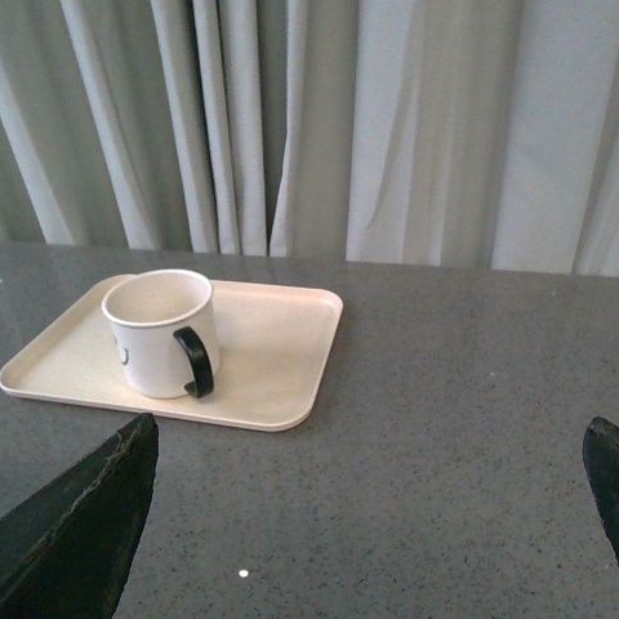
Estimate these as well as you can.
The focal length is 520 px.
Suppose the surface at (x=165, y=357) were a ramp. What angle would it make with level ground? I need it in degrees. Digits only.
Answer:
86
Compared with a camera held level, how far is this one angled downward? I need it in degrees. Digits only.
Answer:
36
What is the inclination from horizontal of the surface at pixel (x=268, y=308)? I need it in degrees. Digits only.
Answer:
5
